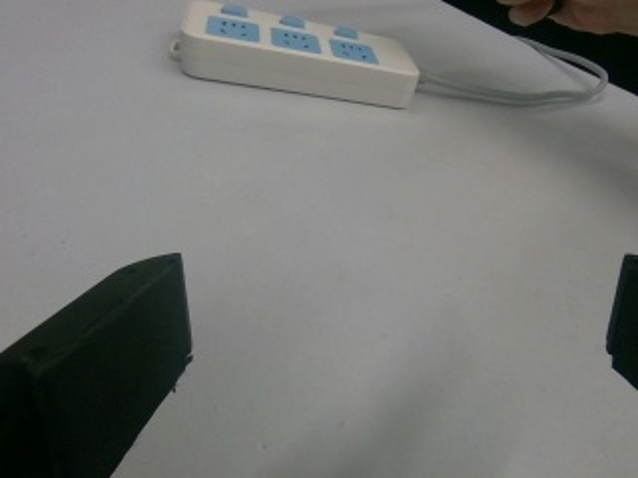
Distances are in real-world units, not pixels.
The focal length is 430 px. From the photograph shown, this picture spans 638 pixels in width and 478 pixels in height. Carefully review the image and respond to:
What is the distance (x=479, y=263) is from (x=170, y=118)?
0.194 meters

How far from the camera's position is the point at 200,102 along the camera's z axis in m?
0.277

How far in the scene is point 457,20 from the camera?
1.696ft

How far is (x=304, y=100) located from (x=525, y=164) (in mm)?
168

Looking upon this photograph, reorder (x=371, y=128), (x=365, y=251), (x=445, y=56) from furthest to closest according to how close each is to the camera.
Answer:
(x=445, y=56) → (x=371, y=128) → (x=365, y=251)

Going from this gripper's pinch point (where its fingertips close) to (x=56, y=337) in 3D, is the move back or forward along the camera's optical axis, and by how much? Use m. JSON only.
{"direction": "back", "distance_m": 0.049}

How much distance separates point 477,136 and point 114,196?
9.92 inches

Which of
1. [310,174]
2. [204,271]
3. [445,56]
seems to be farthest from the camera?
[445,56]

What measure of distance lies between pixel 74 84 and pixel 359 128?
6.82 inches

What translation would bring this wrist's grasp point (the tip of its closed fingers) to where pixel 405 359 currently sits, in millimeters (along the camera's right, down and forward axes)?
(15, 42, 62)

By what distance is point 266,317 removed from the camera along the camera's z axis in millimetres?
177

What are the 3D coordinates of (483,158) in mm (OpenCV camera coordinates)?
(118, -58, 301)

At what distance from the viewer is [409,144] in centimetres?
29.3

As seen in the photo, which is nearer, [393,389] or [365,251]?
[393,389]

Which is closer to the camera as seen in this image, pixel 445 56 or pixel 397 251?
pixel 397 251

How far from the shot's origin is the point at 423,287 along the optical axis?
20.4 cm

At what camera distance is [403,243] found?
0.222 m

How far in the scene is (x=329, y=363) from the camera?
0.550 feet

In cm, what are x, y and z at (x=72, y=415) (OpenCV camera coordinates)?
(-3.3, 2.4, 6.1)

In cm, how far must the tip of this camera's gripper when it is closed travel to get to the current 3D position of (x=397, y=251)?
10.7

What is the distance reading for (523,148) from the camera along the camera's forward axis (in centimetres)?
32.5

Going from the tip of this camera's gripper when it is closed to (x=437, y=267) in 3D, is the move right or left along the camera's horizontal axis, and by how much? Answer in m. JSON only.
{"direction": "right", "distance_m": 0.040}

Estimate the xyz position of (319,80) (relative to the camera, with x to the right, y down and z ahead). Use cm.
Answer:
(0.1, -11.1, 30.4)

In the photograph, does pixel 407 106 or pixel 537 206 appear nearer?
pixel 537 206

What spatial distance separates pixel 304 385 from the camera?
160 mm

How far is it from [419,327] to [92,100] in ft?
0.721

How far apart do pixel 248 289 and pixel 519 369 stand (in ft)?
0.399
